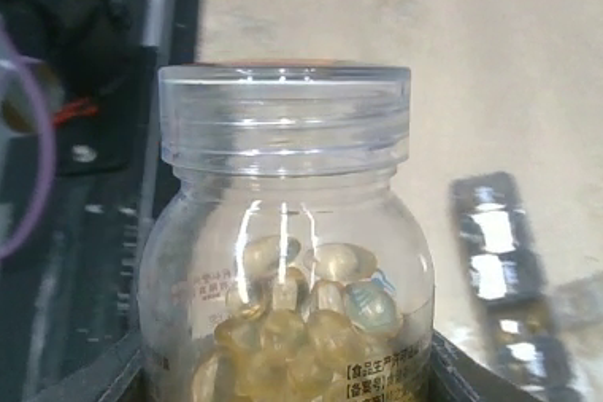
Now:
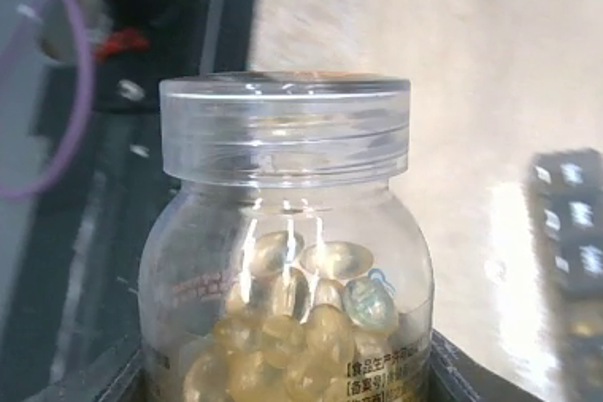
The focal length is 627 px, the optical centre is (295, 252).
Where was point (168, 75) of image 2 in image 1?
[118, 135]
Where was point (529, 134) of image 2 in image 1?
[447, 163]
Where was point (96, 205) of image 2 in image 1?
[56, 263]
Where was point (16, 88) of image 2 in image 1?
out of view
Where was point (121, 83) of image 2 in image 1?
[74, 149]
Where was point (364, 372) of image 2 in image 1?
moved
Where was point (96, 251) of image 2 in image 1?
[56, 306]
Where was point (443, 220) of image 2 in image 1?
hidden
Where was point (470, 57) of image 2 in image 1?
hidden
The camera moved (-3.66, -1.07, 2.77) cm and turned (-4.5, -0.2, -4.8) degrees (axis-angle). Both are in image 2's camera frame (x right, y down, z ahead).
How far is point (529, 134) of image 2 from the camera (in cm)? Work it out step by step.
Match in image 1: (447, 163)
Lens distortion: small
With the camera's turn undone = (447, 163) rotated by (4.5, 0.2, 4.8) degrees = (461, 125)
Parallax in x = 461 - 529 = -68 px
Pixels from centre = 461 - 295 = 166 px
Depth = (focal length * move right - pixels from centre * move ahead) / parallax = (627 * (-3.66) - 166 * 2.77) / (-68) = (-2294.82 - 459.82) / (-68) = -2754.64 / (-68) = 40.5 cm
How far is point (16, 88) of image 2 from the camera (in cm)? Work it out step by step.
Match in image 1: out of view, so can't triangulate
Depth by eye: about 49.7 cm
